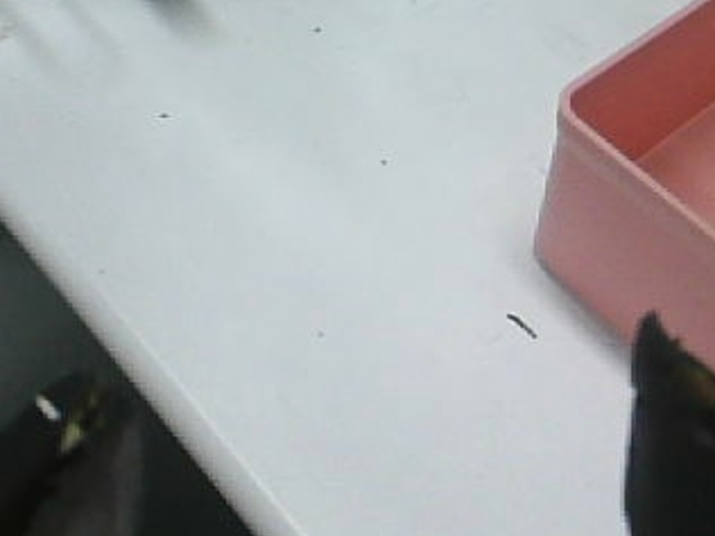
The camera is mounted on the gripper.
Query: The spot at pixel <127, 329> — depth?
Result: 47.0cm
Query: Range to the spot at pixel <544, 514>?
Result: 44.6cm
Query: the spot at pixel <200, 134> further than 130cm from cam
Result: no
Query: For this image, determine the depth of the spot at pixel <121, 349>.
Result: 46.9cm
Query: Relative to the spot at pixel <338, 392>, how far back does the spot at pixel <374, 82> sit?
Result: 9.0cm
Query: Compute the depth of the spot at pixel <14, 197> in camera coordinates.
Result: 49.8cm
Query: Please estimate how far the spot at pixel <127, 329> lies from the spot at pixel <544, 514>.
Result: 18.3cm
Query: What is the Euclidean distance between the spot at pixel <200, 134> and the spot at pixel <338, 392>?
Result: 14.6cm
